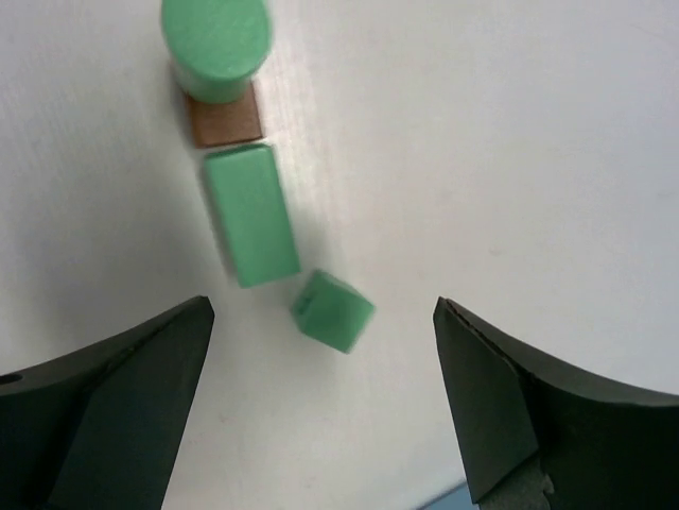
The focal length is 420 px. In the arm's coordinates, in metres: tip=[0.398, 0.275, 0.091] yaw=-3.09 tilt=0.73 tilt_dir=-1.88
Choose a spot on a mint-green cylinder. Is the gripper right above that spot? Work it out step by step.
Mint-green cylinder: at (215, 43)
Where the gripper would land: (295, 274)
Offset right in the picture ≈ -0.033 m
Offset up in the picture ≈ 0.082 m
Picture right, in the arm's axes = (cos(yaw), sin(yaw)) = (cos(-3.09), sin(-3.09)) = (-0.999, -0.052)
Picture up, in the arm's axes = (-sin(yaw), cos(yaw)) = (0.052, -0.999)
Move = offset right * picture right + offset up * picture up = -0.033 * (-0.999, -0.052) + 0.082 * (0.052, -0.999) = (0.037, -0.080) m
New position = tip + move = (0.398, 0.275) + (0.037, -0.080) = (0.435, 0.195) m
Distance to move = sqrt(0.037^2 + (-0.080)^2) = 0.088 m
Lined up (within 0.02 m)? 0.088 >= 0.02, so no
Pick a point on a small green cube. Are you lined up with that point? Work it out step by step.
Small green cube: at (332, 310)
Where the gripper would land: (295, 274)
Offset right in the picture ≈ 0.018 m
Offset up in the picture ≈ -0.019 m
Picture right, in the arm's axes = (cos(yaw), sin(yaw)) = (cos(-3.09), sin(-3.09)) = (-0.999, -0.052)
Picture up, in the arm's axes = (-sin(yaw), cos(yaw)) = (0.052, -0.999)
Move = offset right * picture right + offset up * picture up = 0.018 * (-0.999, -0.052) + (-0.019) * (0.052, -0.999) = (-0.019, 0.018) m
New position = tip + move = (0.398, 0.275) + (-0.019, 0.018) = (0.379, 0.293) m
Distance to move = sqrt((-0.019)^2 + 0.018^2) = 0.026 m
Lined up (within 0.02 m)? 0.026 >= 0.02, so no
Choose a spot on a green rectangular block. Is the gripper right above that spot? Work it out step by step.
Green rectangular block: at (251, 215)
Where the gripper would land: (295, 274)
Offset right in the picture ≈ -0.020 m
Offset up in the picture ≈ 0.029 m
Picture right, in the arm's axes = (cos(yaw), sin(yaw)) = (cos(-3.09), sin(-3.09)) = (-0.999, -0.052)
Picture up, in the arm's axes = (-sin(yaw), cos(yaw)) = (0.052, -0.999)
Move = offset right * picture right + offset up * picture up = -0.020 * (-0.999, -0.052) + 0.029 * (0.052, -0.999) = (0.021, -0.028) m
New position = tip + move = (0.398, 0.275) + (0.021, -0.028) = (0.419, 0.247) m
Distance to move = sqrt(0.021^2 + (-0.028)^2) = 0.035 m
Lined up (within 0.02 m)? 0.035 >= 0.02, so no
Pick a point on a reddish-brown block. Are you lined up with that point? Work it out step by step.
Reddish-brown block: at (225, 119)
Where the gripper would land: (295, 274)
Offset right in the picture ≈ -0.029 m
Offset up in the picture ≈ 0.069 m
Picture right, in the arm's axes = (cos(yaw), sin(yaw)) = (cos(-3.09), sin(-3.09)) = (-0.999, -0.052)
Picture up, in the arm's axes = (-sin(yaw), cos(yaw)) = (0.052, -0.999)
Move = offset right * picture right + offset up * picture up = -0.029 * (-0.999, -0.052) + 0.069 * (0.052, -0.999) = (0.033, -0.067) m
New position = tip + move = (0.398, 0.275) + (0.033, -0.067) = (0.431, 0.208) m
Distance to move = sqrt(0.033^2 + (-0.067)^2) = 0.075 m
Lined up (within 0.02 m)? 0.075 >= 0.02, so no
